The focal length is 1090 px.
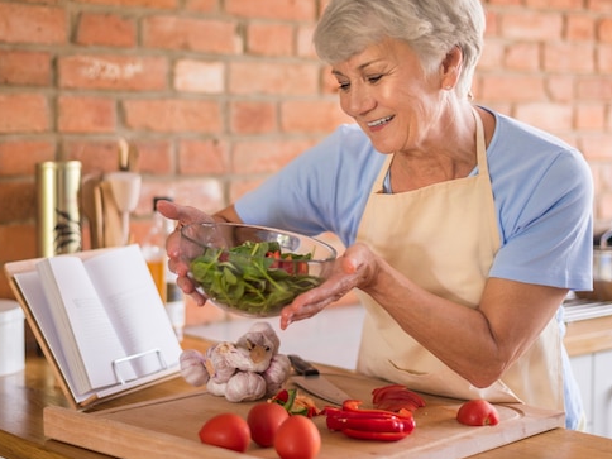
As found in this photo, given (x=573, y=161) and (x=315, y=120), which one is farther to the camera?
(x=315, y=120)

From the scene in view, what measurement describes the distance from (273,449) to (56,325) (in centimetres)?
47

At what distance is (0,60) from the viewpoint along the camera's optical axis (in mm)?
2044

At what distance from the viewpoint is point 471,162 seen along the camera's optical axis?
5.60 feet

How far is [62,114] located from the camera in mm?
2136

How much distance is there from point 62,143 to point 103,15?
0.88ft

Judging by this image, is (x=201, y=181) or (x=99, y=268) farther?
(x=201, y=181)

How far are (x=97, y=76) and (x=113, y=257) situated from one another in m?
0.51

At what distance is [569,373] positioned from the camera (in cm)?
182

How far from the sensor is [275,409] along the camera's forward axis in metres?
1.37

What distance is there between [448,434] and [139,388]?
565mm

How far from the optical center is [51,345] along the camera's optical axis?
5.40ft

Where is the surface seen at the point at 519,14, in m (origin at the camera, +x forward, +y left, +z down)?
(2.90, -0.57, -0.57)

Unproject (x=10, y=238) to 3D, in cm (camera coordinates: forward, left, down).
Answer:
(210, 57, 2)

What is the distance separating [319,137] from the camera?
2.55 m

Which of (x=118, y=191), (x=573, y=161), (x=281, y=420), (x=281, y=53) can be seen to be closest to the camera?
(x=281, y=420)

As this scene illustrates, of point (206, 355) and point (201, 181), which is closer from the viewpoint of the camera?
point (206, 355)

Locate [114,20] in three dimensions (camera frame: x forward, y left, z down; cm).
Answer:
(218, 38, -42)

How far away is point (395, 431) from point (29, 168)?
1.04 metres

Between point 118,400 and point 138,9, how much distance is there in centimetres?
89

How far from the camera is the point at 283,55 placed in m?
2.47

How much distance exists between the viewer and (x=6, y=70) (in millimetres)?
2053

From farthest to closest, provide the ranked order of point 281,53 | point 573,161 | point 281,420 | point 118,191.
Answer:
point 281,53 > point 118,191 > point 573,161 > point 281,420
